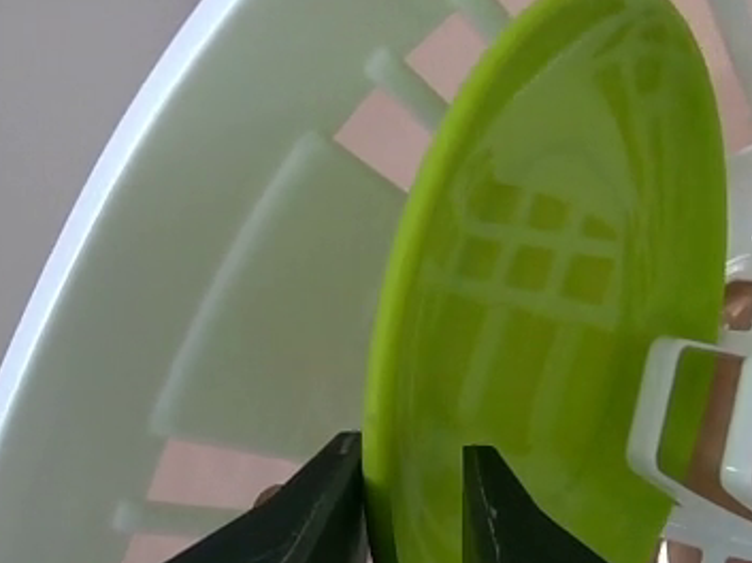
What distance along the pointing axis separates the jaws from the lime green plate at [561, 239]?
0.047 meters
